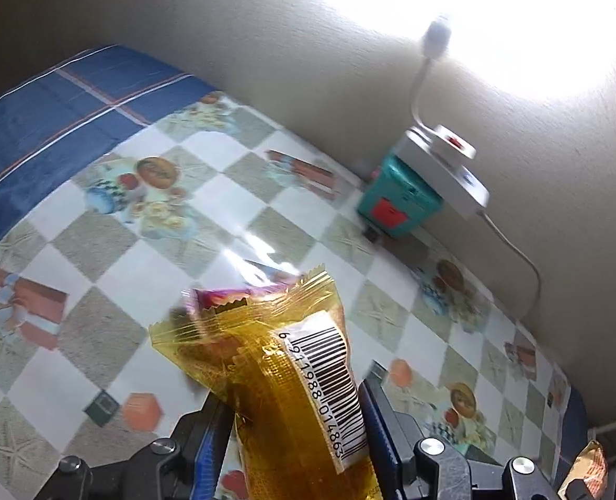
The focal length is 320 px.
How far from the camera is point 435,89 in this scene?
0.33m

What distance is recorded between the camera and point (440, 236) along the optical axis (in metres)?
0.45

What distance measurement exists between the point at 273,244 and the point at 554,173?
0.36m

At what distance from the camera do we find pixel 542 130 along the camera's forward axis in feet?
0.95

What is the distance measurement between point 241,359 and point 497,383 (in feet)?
1.36

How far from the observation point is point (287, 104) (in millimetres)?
426

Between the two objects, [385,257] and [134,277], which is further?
[385,257]

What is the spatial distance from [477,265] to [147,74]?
1.935 ft

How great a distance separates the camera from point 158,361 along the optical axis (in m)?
0.22

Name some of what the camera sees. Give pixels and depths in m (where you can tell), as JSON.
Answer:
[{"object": "pink snack packet", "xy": [221, 298]}, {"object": "white power strip", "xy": [443, 165], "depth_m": 0.323}, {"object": "clear amber snack packet", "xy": [289, 415]}, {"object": "checked tablecloth", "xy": [49, 341], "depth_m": 0.183}, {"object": "teal box", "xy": [396, 203], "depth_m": 0.363}]

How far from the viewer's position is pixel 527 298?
0.43 m

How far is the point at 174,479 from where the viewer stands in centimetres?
5.7

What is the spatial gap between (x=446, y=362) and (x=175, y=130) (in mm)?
432

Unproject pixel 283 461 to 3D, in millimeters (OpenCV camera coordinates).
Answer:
(-7, 63, 81)

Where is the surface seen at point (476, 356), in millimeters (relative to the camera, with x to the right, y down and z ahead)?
(227, 132, 367)

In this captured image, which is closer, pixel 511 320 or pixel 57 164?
pixel 57 164

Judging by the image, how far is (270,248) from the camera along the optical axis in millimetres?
319

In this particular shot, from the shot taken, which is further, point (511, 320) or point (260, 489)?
point (511, 320)
